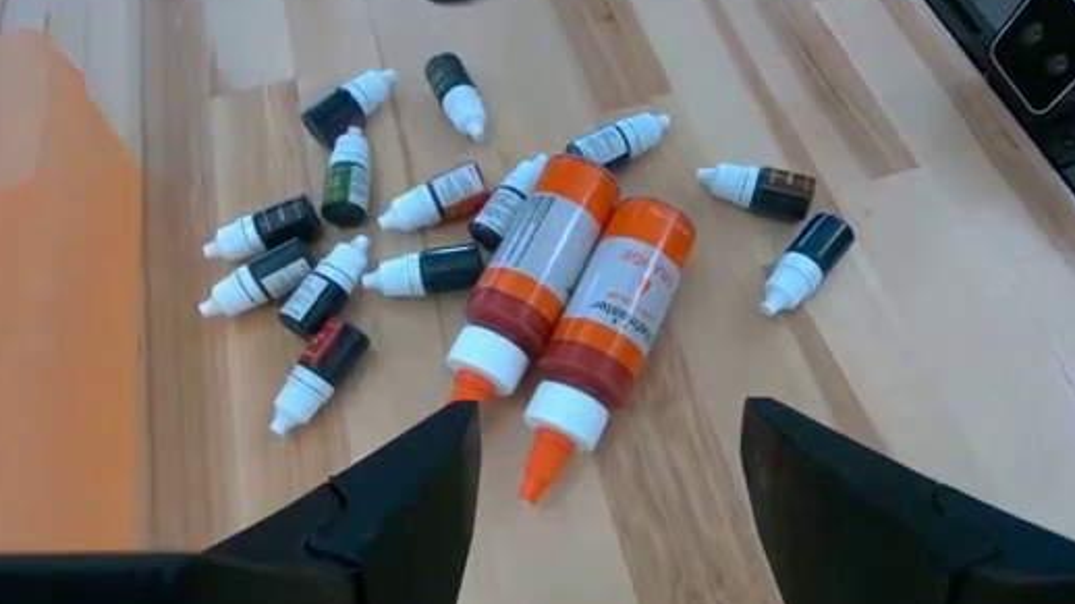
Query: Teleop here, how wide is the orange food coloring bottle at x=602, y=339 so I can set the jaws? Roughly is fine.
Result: 3 centimeters.
